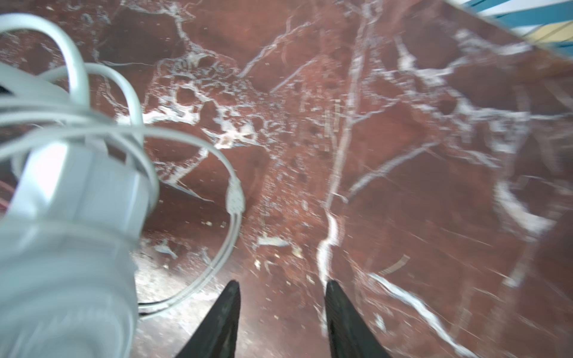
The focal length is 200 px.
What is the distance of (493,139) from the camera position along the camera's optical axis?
231 millimetres

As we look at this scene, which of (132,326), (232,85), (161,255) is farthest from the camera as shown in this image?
(232,85)

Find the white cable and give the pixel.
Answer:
(230,242)

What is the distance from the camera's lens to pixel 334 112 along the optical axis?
23.3 cm

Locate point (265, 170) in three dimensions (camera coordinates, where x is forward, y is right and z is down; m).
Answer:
(0.224, -0.018, -0.004)

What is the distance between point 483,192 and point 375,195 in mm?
121

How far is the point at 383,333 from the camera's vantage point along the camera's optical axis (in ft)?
0.673

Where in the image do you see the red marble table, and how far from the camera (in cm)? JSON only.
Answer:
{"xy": [434, 186], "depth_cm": 22.4}

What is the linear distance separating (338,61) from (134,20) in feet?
0.821

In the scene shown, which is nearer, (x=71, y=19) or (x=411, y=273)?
(x=411, y=273)

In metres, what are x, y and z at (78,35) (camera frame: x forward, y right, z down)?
(0.240, -0.242, -0.156)

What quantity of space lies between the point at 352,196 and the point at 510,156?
0.188 metres

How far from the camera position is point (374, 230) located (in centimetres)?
21.7

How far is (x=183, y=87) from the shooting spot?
23.4 centimetres

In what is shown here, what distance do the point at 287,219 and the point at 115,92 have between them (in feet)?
0.783

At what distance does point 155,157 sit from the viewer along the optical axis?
22.4cm

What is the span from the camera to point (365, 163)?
226 millimetres

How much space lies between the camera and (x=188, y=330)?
20.3 centimetres

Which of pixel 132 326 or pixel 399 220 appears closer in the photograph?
pixel 132 326
